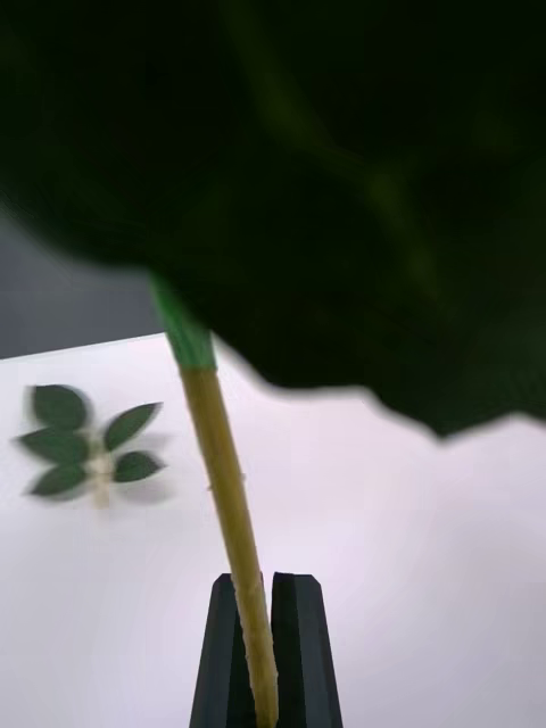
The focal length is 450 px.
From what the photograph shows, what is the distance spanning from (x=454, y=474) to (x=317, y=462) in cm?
18.4

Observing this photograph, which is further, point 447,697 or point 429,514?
point 429,514

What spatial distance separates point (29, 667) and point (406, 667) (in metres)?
0.26

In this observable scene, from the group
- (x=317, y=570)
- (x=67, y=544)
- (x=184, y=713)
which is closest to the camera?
(x=184, y=713)

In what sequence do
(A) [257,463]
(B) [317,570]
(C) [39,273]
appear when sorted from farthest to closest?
(C) [39,273] > (A) [257,463] > (B) [317,570]

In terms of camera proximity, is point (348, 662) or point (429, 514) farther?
point (429, 514)

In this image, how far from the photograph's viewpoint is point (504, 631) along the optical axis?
381 mm

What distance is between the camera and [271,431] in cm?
47.7

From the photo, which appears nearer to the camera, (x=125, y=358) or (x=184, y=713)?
(x=184, y=713)

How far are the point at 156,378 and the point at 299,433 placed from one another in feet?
0.55

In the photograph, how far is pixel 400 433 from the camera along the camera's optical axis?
1.823 ft

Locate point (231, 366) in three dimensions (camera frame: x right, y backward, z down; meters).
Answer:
(-0.047, -0.544, 0.003)

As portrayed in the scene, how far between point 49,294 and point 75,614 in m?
0.38

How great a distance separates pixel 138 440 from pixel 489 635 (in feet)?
1.14

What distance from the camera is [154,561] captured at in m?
0.33

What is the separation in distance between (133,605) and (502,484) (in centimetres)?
45.5

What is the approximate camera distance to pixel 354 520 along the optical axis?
421 mm

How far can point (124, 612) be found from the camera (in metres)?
0.29

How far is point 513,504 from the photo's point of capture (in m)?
0.53

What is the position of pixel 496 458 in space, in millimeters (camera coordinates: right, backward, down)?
(299, -587, 126)

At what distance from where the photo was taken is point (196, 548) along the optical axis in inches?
13.58

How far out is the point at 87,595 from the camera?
292 millimetres

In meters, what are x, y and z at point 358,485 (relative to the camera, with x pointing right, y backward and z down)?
(0.091, -0.460, 0.125)
